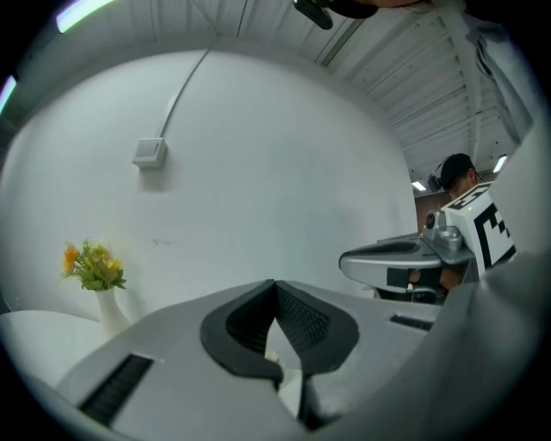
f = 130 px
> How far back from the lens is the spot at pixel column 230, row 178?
The camera is 38.6 cm from the spot at pixel column 230, row 178.
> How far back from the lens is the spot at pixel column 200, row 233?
The camera is 34.3 cm from the spot at pixel column 200, row 233.
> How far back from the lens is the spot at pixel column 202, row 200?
The camera is 35.3 cm from the spot at pixel column 202, row 200.
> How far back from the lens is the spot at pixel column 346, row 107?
The camera is 68.8 cm from the spot at pixel column 346, row 107.
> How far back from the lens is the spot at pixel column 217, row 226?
The camera is 36.2 cm from the spot at pixel column 217, row 226.
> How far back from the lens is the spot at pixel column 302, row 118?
The camera is 51.6 cm from the spot at pixel column 302, row 118.
